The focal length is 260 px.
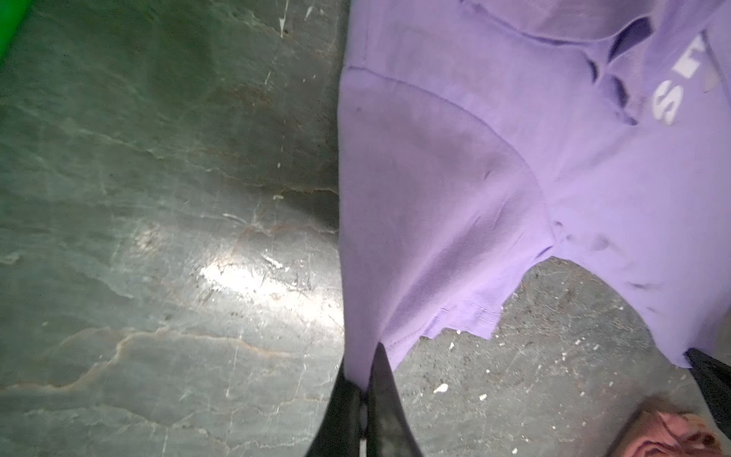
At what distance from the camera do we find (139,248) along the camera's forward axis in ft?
0.37

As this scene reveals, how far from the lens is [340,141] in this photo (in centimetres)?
12.7

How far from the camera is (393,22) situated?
119 mm

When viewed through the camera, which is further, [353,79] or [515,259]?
[515,259]

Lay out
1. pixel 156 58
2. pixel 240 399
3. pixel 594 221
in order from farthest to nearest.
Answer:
1. pixel 594 221
2. pixel 240 399
3. pixel 156 58

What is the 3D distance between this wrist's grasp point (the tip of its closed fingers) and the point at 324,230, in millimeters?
66

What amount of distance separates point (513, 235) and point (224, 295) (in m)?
0.18

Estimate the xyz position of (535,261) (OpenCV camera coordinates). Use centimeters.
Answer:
(12.9, 3.0, 19.4)

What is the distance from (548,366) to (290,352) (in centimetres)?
24.6

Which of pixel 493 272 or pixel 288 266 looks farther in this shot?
pixel 493 272

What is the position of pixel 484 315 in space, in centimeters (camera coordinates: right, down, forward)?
(9.1, 6.9, 19.5)

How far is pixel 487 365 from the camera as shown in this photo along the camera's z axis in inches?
8.46

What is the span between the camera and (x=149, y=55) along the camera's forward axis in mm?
97

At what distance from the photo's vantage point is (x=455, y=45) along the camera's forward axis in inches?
4.99

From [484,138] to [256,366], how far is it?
178mm

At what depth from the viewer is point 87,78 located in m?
0.09

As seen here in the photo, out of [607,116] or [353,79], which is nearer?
[353,79]

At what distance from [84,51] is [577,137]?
0.25 meters

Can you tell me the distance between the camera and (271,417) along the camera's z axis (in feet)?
0.53

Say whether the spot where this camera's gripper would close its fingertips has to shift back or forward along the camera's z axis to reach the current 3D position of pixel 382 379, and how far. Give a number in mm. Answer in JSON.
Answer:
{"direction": "back", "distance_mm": 20}

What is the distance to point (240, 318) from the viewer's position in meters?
0.14

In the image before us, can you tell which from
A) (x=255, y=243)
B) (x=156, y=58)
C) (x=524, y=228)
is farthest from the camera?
(x=524, y=228)

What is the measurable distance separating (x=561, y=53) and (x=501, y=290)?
0.14 metres

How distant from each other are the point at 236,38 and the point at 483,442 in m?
0.35

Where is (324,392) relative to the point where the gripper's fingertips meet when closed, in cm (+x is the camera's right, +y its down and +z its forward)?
(-2.6, 5.5, 7.4)

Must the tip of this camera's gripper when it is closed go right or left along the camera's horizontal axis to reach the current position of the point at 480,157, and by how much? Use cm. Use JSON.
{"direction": "right", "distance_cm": 6.7}

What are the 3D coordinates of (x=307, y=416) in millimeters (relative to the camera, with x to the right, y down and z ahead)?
(-38, 122, 170)
